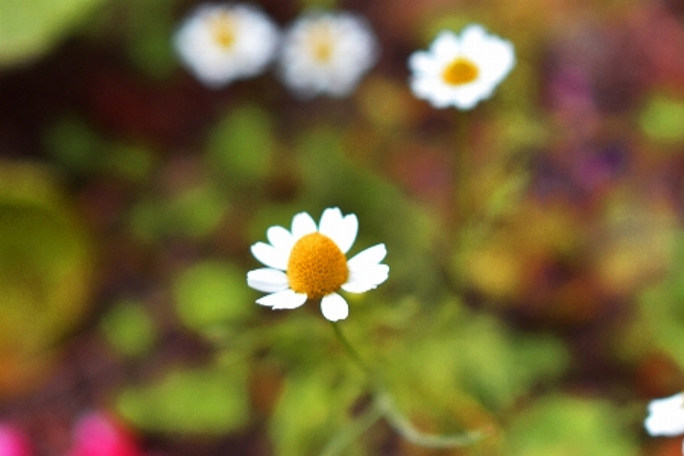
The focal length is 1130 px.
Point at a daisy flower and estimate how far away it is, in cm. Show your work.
Position in the image: (315, 263)
Opposite edges: (248, 272), (383, 257)
Apparent span = sqrt((383 - 248)^2 + (272 - 257)^2) = 136 px
Actual span: about 1.9 cm
Distance = focal length * actual span / apparent span = 1130 * 1.9 / 136 = 15.8 cm
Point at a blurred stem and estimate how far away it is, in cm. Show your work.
Position in the image: (397, 415)
Opposite edges: (332, 324), (452, 447)
Apparent span = sqrt((452 - 332)^2 + (447 - 324)^2) = 172 px
Actual span: about 2.6 cm
Distance = focal length * actual span / apparent span = 1130 * 2.6 / 172 = 17.1 cm
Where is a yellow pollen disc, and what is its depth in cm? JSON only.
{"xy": [316, 266], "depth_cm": 15.2}
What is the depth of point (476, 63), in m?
0.192
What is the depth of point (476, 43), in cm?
19.5
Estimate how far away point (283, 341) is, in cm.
18.7
